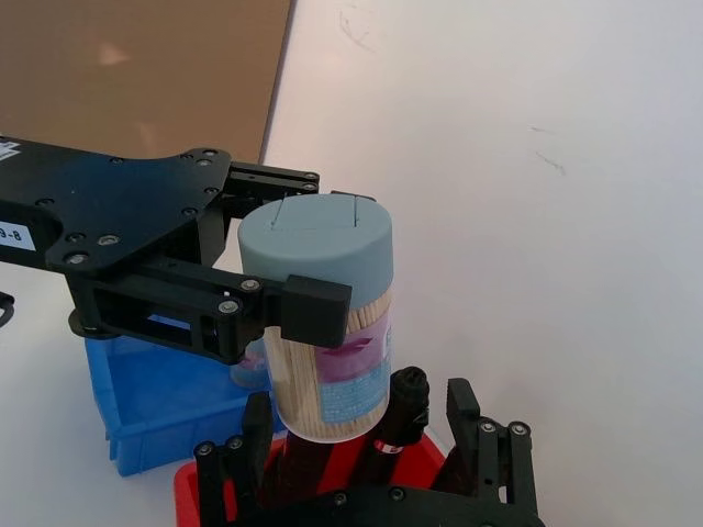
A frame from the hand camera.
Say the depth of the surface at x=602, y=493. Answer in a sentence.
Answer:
The range from the camera to the surface at x=602, y=493 is 38.6 cm.
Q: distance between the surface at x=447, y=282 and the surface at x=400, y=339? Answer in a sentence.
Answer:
A string stretched from the surface at x=447, y=282 to the surface at x=400, y=339 would measure 11.7 cm.
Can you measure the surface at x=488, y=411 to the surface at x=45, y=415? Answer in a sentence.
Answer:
The actual distance between the surface at x=488, y=411 and the surface at x=45, y=415 is close to 45.3 cm.
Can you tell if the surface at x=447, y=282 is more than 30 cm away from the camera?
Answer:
Yes.
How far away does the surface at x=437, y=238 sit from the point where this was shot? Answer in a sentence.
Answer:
The estimated depth of the surface at x=437, y=238 from the camera is 52.2 cm.
